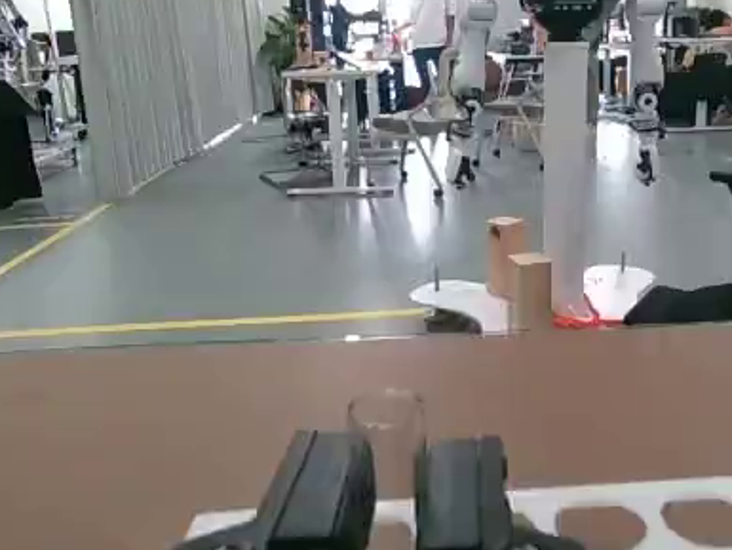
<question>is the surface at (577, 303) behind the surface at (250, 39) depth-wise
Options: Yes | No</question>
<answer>No</answer>
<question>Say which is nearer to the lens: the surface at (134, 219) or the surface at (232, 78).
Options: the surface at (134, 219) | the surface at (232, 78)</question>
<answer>the surface at (134, 219)</answer>
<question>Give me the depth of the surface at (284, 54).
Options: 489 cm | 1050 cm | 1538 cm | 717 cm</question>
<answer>717 cm</answer>
